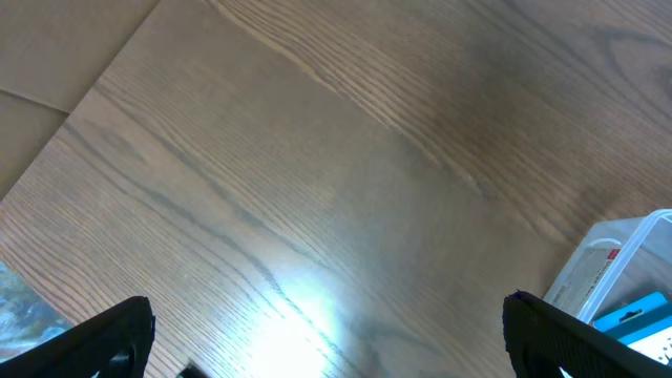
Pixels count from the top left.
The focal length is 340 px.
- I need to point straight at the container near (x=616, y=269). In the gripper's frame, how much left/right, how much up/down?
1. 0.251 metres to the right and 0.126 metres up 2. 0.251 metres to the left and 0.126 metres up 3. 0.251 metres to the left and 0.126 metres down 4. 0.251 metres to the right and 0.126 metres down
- 4.
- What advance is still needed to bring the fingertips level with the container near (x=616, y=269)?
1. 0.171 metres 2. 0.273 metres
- 1.
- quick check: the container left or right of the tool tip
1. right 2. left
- 1.
